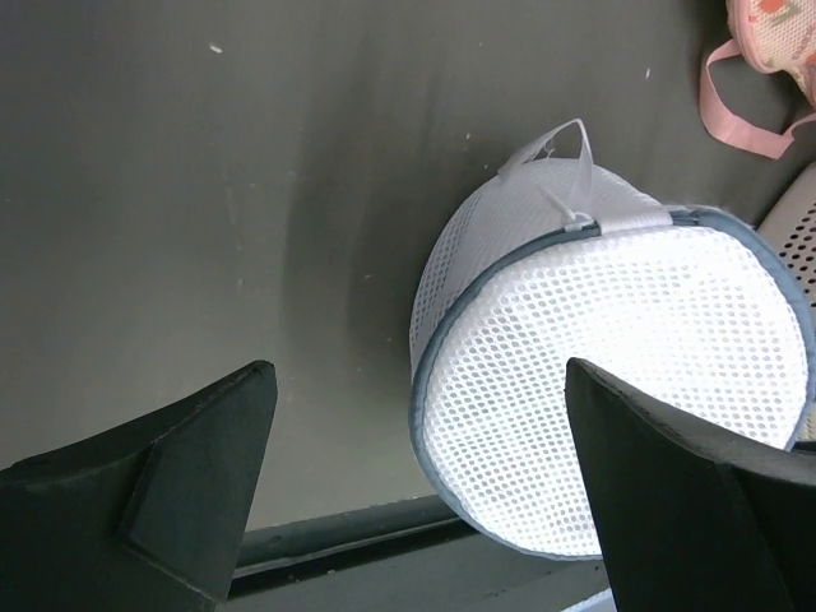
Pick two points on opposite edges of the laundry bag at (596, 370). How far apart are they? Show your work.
Actual size ≈ 16.1 cm
Opposite edges: (492, 537), (698, 207)
Apparent size = √((698 - 492)² + (537 - 207)²) = 389 px
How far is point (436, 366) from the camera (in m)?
0.193
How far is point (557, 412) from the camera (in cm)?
20.4
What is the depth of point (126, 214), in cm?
19.2
